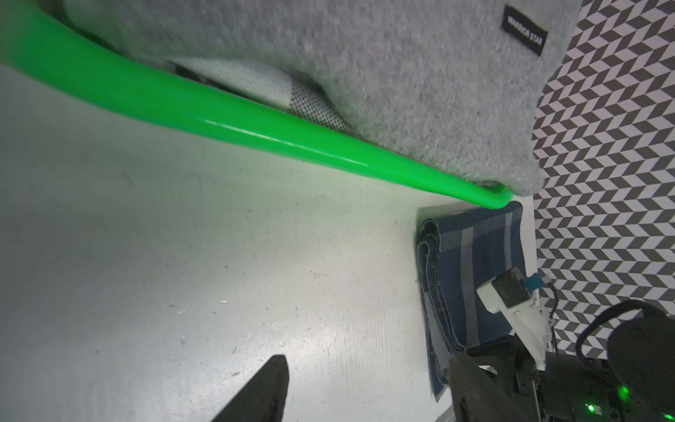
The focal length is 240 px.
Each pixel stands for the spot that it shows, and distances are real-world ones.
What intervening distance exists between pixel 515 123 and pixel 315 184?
0.18 m

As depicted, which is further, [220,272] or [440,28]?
[220,272]

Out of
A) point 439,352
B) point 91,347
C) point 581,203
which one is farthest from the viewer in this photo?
point 581,203

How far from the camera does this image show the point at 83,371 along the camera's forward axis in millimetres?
122

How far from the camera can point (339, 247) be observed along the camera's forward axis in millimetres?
232

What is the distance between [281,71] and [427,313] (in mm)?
295

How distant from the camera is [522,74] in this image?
0.657ft

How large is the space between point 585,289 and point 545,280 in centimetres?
7.7

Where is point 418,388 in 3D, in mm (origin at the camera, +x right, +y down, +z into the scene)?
(92, 203, 297)

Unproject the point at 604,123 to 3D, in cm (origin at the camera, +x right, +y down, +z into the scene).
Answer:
(58.1, -19.5, 52.9)

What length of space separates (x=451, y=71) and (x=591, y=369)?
10.58 inches

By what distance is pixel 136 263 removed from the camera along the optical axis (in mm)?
137

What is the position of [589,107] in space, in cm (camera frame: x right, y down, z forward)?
(56.5, -23.7, 54.6)

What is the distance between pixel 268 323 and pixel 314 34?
17.7cm

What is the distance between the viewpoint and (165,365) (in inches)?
5.63

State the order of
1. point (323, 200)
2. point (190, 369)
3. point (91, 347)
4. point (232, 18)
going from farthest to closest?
point (323, 200)
point (190, 369)
point (91, 347)
point (232, 18)

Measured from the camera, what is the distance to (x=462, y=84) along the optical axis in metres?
0.16

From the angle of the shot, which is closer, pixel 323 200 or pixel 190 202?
pixel 190 202

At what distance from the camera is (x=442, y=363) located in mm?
303

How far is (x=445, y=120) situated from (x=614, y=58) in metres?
0.68

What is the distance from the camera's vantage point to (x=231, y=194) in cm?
17.2

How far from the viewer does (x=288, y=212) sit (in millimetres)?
200

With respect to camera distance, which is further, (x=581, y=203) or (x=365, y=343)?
(x=581, y=203)
